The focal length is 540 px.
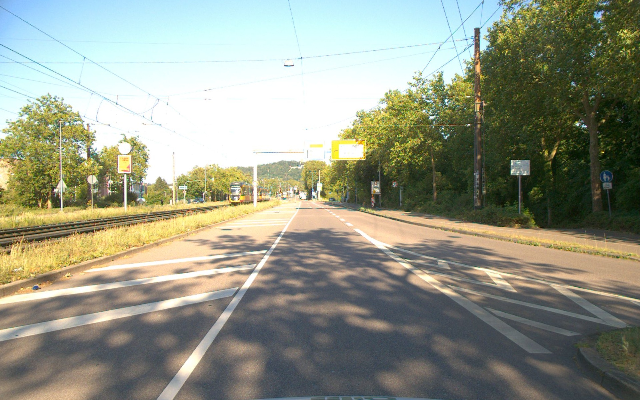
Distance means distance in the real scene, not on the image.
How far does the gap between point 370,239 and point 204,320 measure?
1351cm

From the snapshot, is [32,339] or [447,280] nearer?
[32,339]

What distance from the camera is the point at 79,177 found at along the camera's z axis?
67.0m

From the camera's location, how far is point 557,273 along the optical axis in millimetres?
11637

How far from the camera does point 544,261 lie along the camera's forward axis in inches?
550

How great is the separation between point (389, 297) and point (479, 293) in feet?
5.21

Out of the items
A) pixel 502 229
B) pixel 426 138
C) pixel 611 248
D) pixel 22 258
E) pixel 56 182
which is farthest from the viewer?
pixel 56 182

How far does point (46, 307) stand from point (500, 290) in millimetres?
7094

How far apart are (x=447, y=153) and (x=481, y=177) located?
28.5 meters

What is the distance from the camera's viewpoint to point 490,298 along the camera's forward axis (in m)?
8.40

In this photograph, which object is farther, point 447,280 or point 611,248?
point 611,248

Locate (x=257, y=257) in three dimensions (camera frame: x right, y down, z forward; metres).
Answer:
(-1.75, 1.48, 13.89)

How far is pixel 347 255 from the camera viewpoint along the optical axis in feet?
47.1

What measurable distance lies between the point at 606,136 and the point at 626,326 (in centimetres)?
3727

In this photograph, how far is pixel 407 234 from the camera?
22.4 m

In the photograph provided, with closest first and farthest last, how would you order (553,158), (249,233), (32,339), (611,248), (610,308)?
(32,339) → (610,308) → (611,248) → (249,233) → (553,158)

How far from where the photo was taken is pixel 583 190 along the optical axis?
34924 millimetres

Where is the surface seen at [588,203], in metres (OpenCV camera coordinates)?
(16.31, 0.43, 33.35)

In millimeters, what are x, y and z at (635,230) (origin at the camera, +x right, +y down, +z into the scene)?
(14342, 1472, 24889)

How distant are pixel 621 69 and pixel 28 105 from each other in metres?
65.7

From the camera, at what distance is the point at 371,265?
12209 mm

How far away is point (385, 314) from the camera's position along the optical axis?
7.06 metres

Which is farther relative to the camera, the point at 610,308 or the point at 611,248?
the point at 611,248
